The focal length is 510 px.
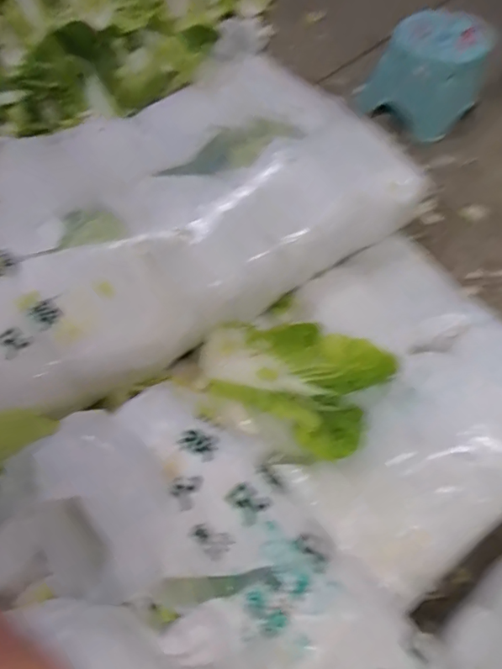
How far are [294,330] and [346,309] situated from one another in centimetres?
13.7

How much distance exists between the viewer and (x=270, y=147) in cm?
83.1

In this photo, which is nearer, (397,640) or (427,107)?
(397,640)

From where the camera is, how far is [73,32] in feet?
3.683

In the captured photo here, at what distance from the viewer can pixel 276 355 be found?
757 mm

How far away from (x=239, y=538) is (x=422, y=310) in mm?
527

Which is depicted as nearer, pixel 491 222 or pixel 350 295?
pixel 350 295

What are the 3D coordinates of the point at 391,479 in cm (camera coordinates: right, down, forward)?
(19.0, 19.9, 70.6)

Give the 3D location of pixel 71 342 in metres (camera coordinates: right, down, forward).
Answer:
(-0.232, 0.011, 0.645)

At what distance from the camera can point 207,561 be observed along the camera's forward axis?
47.9 centimetres

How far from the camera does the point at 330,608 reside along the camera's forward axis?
0.465m

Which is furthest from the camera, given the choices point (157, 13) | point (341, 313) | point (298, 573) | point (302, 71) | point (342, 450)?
point (302, 71)

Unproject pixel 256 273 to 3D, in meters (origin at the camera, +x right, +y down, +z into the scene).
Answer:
(0.006, -0.091, 0.778)

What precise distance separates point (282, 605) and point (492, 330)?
22.50 inches

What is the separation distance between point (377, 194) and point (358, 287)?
0.149 metres

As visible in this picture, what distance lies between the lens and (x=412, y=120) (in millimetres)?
1234

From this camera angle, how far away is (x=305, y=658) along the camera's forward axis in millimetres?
440

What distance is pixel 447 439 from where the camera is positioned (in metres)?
0.744

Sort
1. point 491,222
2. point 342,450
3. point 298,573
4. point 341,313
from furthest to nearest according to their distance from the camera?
point 491,222, point 341,313, point 342,450, point 298,573

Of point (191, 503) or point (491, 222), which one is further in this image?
point (491, 222)

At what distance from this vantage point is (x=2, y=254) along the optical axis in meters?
0.654

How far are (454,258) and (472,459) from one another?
533mm

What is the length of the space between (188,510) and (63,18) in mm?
1120
